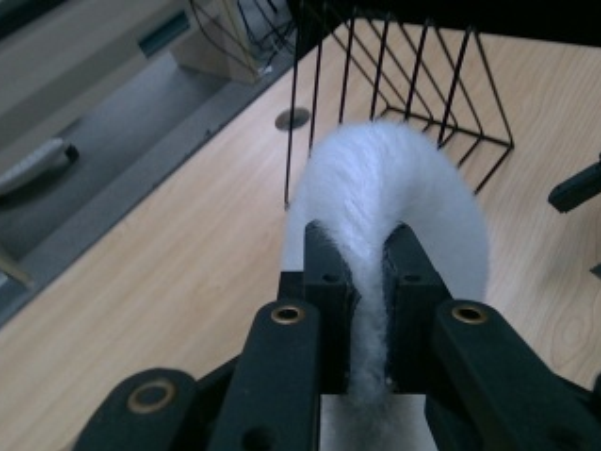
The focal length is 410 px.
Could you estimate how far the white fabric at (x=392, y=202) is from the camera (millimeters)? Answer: 103 mm
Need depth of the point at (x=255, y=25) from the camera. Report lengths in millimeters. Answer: 2065 mm
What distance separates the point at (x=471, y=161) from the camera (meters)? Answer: 0.417 m
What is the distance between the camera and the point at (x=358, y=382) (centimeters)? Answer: 8.6 cm
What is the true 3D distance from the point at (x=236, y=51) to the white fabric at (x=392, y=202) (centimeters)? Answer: 175.5 cm
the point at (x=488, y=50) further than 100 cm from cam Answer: no
